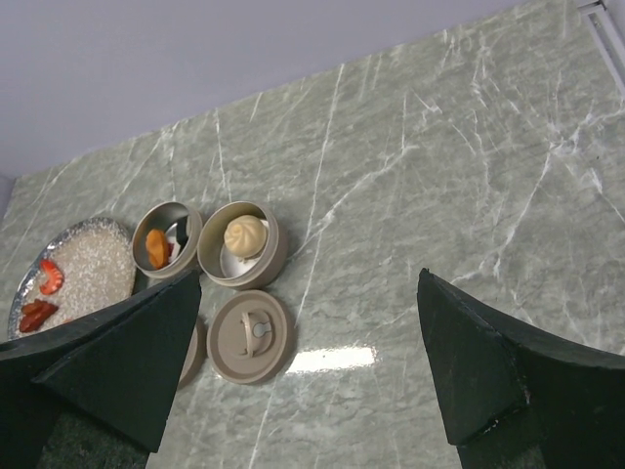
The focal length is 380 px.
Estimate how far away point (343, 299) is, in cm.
46.7
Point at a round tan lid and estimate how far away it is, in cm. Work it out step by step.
Location: (252, 329)
Edge pixels: (217, 372), (284, 305)
Span in pixels = sqrt((284 - 217)**2 + (372 - 305)**2) = 95 px
True span ~ 11.8 cm
Distance = focal length * true span / span in pixels = 380 * 11.8 / 95 = 47.2 cm
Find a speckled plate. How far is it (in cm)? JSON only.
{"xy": [92, 253], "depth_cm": 65.1}
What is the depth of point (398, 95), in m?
0.555
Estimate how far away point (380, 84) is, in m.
0.575
